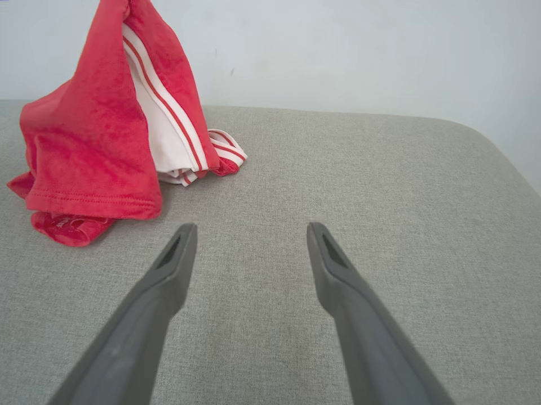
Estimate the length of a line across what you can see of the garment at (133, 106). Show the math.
Physical size ≈ 16.6 cm
Opposite edges: (28, 168), (192, 72)
Size in pixels = sqrt((192 - 28)^2 + (168 - 72)^2) = 190 px
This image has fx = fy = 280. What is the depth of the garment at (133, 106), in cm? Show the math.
Depth = focal length * physical size / size in pixels = 280 * 16.6 / 190 = 24.5 cm
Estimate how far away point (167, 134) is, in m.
0.25
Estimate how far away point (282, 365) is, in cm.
18.6
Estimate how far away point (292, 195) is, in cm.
28.0
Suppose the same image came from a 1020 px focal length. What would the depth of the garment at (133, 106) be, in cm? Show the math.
Depth = focal length * physical size / size in pixels = 1020 * 16.6 / 190 = 89.1 cm
